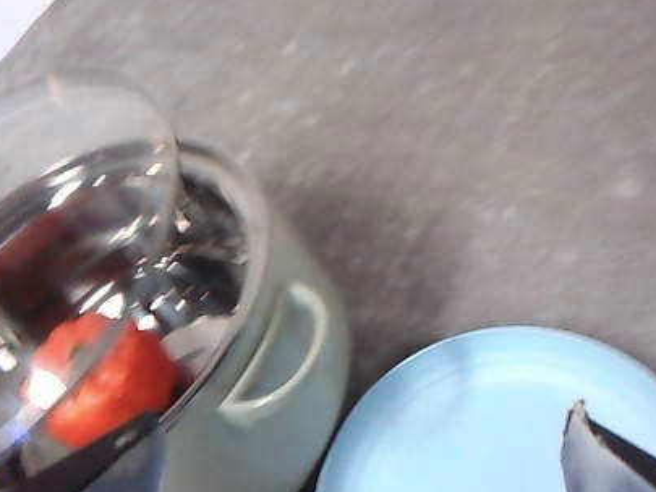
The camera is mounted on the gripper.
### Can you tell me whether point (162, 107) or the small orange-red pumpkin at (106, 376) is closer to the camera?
The small orange-red pumpkin at (106, 376)

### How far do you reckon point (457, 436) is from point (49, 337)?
10.2 inches

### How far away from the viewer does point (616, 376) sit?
14.6 inches

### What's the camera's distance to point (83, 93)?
18.0 inches

